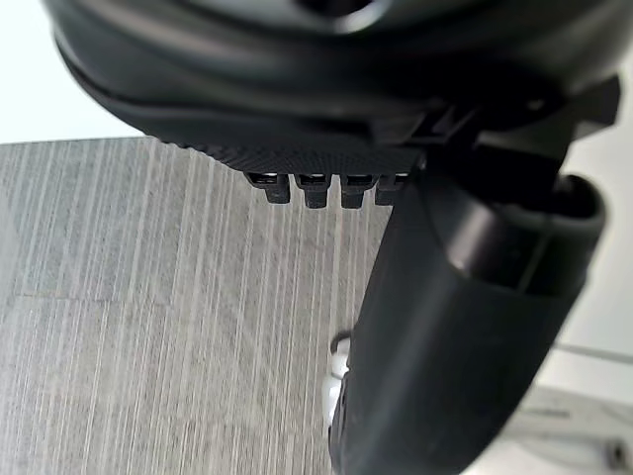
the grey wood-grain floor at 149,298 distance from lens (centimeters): 62
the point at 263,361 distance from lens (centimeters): 58
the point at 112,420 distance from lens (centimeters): 61
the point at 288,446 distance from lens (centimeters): 56
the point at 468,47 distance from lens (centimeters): 4
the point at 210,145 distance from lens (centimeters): 6
